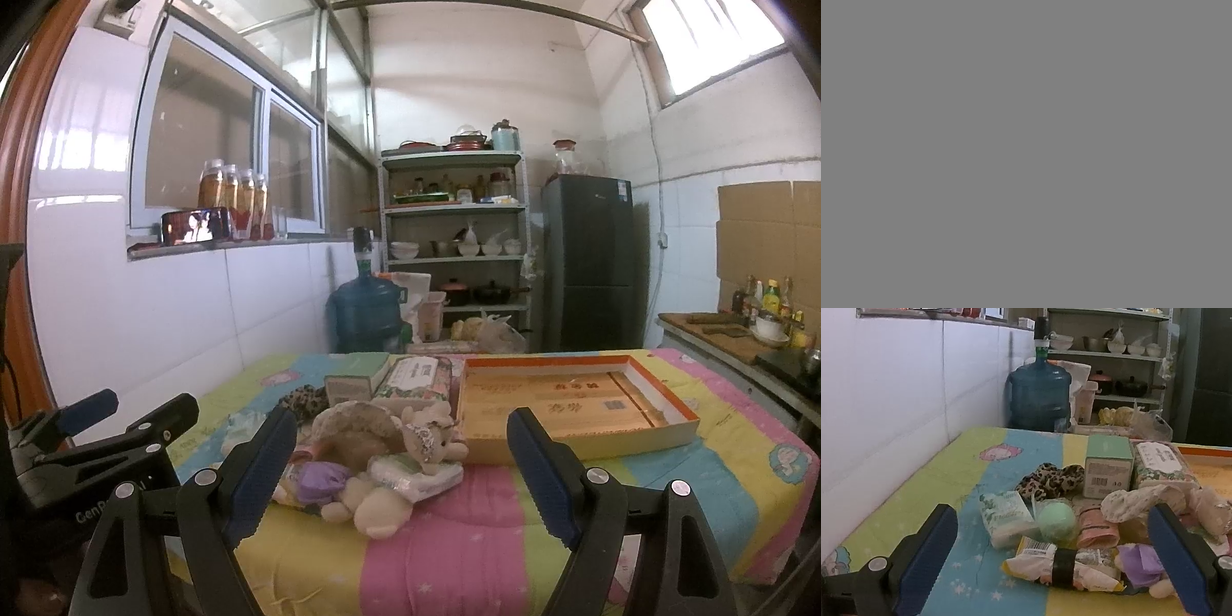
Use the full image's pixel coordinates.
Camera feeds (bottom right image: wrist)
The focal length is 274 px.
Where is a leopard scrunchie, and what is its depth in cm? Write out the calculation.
Location: (1050, 477)
Endpoints: (1018, 482), (1083, 482)
Size in pixels = 1083 − 1018 = 65 px
Physical size ≈ 9.5 cm
Depth = focal length × physical size ÷ size in pixels = 274 × 9.5 ÷ 65 = 40.0 cm
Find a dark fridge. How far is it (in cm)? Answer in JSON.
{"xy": [1219, 370], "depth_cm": 179.1}
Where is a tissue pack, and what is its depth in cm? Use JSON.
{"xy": [1008, 515], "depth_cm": 29.3}
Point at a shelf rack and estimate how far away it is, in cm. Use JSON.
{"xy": [1107, 329], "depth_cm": 220.6}
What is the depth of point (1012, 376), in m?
1.137
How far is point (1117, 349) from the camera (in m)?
2.025
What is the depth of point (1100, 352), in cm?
210.7
